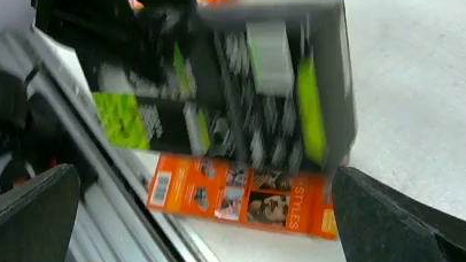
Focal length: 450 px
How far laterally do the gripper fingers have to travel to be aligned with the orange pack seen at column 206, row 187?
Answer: 4 millimeters to the right.
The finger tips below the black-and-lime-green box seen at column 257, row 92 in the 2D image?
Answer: Yes.
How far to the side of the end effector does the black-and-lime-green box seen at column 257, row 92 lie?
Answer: 33 millimeters to the right.
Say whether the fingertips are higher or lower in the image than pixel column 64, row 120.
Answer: Lower.
